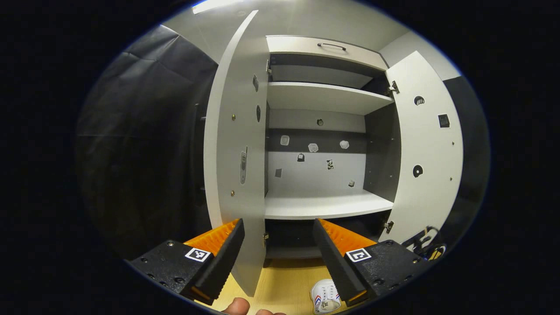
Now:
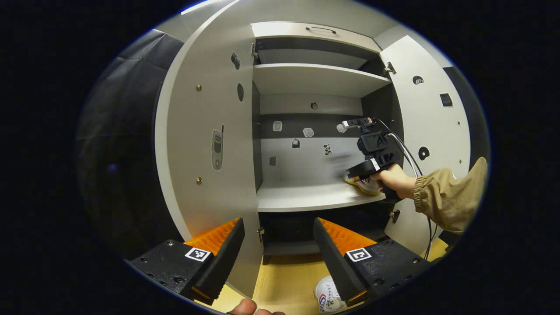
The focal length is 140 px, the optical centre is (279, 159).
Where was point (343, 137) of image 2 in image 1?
[345, 153]
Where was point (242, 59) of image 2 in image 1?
[259, 79]
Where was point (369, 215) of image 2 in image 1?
[365, 225]
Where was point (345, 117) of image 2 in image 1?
[349, 134]
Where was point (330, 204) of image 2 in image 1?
[330, 214]
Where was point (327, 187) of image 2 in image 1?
[328, 198]
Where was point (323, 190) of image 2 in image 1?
[323, 202]
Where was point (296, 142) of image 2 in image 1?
[301, 156]
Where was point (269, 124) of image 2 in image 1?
[277, 138]
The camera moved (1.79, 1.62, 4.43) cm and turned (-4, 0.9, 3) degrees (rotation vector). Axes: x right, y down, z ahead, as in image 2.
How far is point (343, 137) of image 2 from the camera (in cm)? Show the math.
In image 1: (345, 153)
Lens distortion: small
Corrected for the turn = (345, 153) rotated by (4, -0.9, -3) degrees = (342, 140)
Disparity in y = 140 − 137 = 3 px, too small to triangulate
Estimated depth ≈ 56.5 cm
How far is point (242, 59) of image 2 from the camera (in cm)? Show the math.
In image 1: (259, 79)
Lens distortion: too large to triangulate
Estimated depth ≈ 20.8 cm
